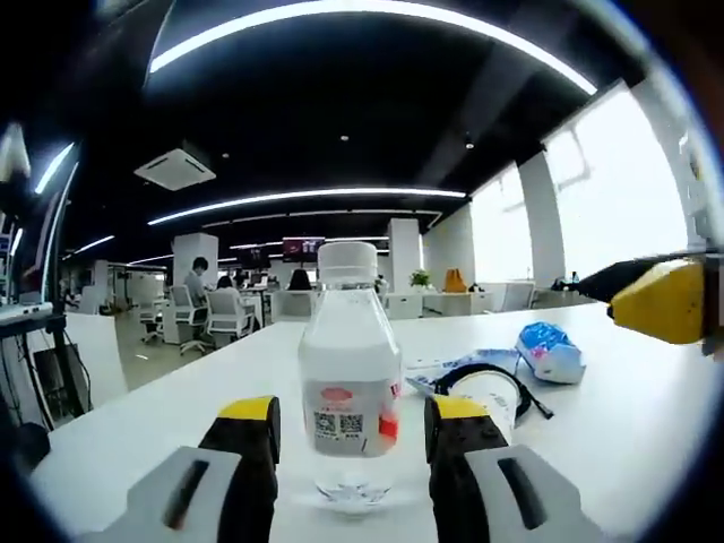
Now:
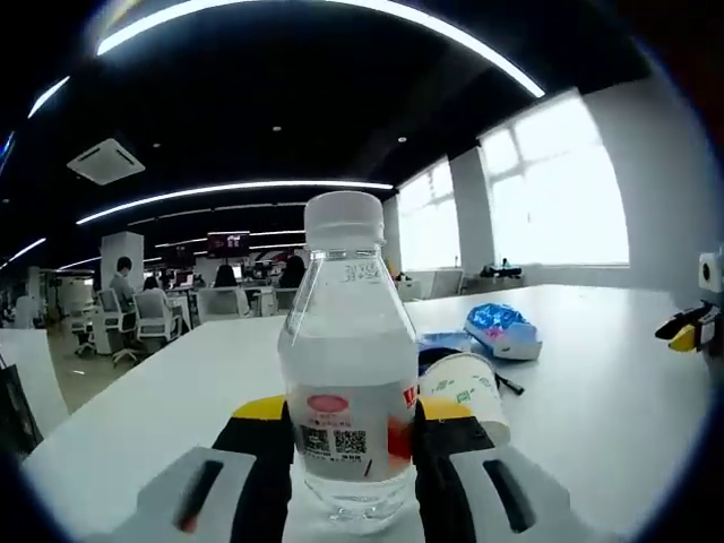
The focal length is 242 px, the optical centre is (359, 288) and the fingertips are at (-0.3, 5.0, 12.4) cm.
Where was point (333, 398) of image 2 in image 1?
[340, 391]
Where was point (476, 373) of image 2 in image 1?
[495, 391]
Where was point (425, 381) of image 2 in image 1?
[451, 394]
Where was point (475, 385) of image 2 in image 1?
[490, 403]
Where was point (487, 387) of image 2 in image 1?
[501, 406]
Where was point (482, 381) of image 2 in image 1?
[497, 400]
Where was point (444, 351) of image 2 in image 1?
[483, 367]
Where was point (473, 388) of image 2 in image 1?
[487, 405]
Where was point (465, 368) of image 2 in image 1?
[486, 386]
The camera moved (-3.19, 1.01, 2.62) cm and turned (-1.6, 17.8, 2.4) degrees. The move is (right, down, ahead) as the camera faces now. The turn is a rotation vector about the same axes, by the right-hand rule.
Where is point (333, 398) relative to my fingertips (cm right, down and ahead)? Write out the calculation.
Match in image 1: (340, 391)
Lens distortion: small
With the camera's turn undone = (340, 391) rotated by (1.6, -17.8, -2.4) degrees = (265, 393)
Disparity in x = 265 - 333 = -68 px
Pixels from centre = 265 - 359 = -94 px
Depth = (focal length * move right - pixels from centre * move ahead) / disparity = (242 * (-3.19) - (-94) * 2.62) / (-68) = (-771.98 - (-246.28)) / (-68) = -525.7 / (-68) = 7.7 cm
Right of the camera ≈ -0.9 cm
Down from the camera ≈ 3.8 cm
Offset = (right, down, depth) - fingertips = (-0.9, 3.8, 7.7) - (-0.3, 5.0, 12.4) = (-0.6, -1.2, -4.7) cm
Between the fingers? maybe
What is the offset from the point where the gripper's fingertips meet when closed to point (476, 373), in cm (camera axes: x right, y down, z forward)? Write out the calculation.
Match in image 1: (495, 391)
Lens distortion: too large to triangulate
Depth ≈ 16.8 cm
Right of the camera ≈ 9.4 cm
Down from the camera ≈ 6.8 cm
Offset = (right, down, depth) - fingertips = (9.4, 6.8, 16.8) - (-0.3, 5.0, 12.4) = (9.7, 1.8, 4.4) cm
Between the fingers? no
